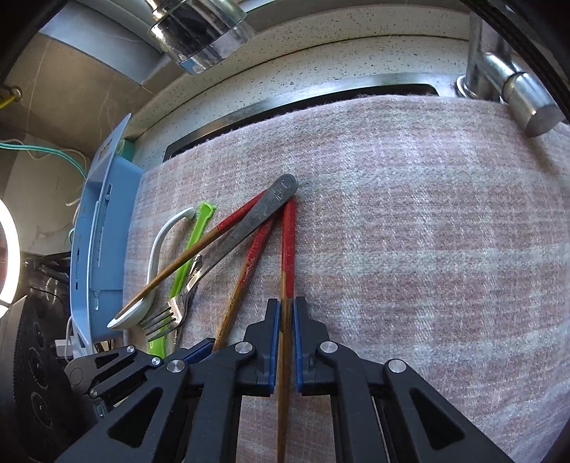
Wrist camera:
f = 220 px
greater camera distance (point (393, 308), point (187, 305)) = point (187, 305)
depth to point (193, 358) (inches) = 4.9
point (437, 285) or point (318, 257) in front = point (437, 285)
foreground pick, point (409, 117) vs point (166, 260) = point (409, 117)
